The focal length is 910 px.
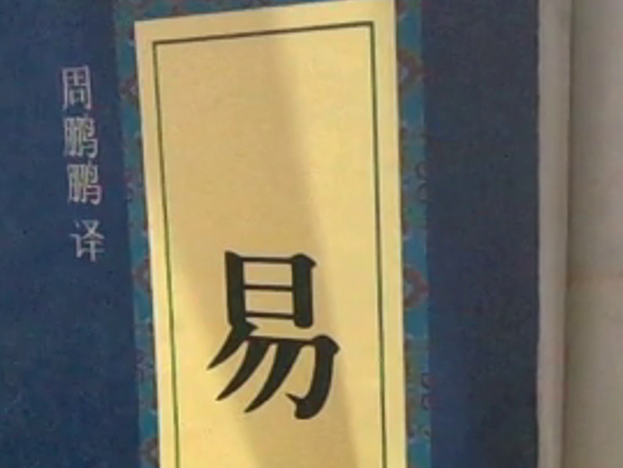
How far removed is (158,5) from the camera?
10.0 cm

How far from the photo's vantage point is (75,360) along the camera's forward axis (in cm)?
10.8

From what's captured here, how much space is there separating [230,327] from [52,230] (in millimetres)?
26

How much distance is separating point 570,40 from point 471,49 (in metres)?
0.011

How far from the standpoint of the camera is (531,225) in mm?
80

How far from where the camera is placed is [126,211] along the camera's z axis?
4.07 inches

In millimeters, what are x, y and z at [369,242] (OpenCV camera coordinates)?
(6, 1, 88)

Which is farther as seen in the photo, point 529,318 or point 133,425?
point 133,425

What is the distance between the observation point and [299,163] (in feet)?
0.302

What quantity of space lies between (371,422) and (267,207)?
0.079 feet

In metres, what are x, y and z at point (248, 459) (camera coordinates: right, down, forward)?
(-0.007, 0.024, 0.095)

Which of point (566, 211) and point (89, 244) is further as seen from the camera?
point (89, 244)

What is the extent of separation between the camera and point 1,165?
11.3 cm

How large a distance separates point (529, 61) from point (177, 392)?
0.167 feet

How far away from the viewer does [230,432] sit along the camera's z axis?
9.7 centimetres

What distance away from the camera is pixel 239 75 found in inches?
3.76

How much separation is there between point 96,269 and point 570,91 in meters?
0.055

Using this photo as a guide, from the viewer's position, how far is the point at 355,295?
88mm

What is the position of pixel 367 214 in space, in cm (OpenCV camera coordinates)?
(0.5, -0.2, 8.8)
